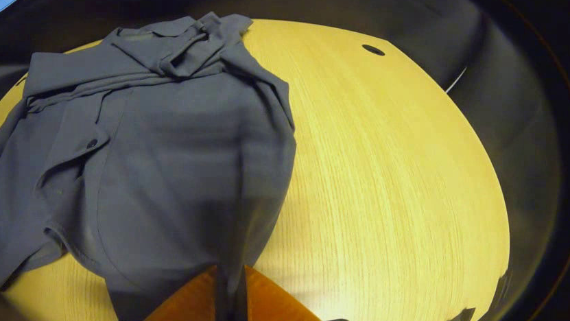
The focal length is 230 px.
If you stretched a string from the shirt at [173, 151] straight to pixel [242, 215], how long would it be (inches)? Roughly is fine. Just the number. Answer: 4
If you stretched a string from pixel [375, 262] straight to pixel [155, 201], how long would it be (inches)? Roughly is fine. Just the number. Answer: 7
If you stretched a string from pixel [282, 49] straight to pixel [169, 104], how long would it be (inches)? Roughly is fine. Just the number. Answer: 9
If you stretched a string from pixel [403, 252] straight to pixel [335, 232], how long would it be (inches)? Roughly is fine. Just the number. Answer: 3
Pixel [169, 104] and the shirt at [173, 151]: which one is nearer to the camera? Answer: shirt at [173, 151]
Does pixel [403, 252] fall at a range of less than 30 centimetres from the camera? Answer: yep
